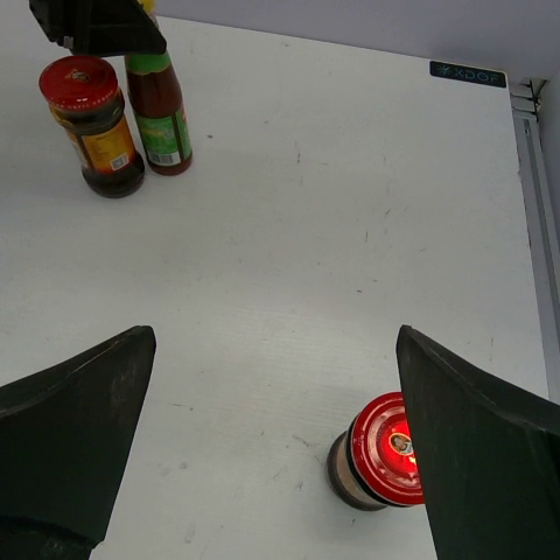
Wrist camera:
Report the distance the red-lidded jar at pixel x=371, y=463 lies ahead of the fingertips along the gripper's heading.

Approximately 0.008 m.

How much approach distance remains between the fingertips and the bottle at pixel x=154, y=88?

Approximately 0.328 m.

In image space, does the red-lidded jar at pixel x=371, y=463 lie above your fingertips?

Nope.

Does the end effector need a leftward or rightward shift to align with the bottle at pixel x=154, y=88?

From what I can see, left.

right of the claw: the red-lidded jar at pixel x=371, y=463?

yep

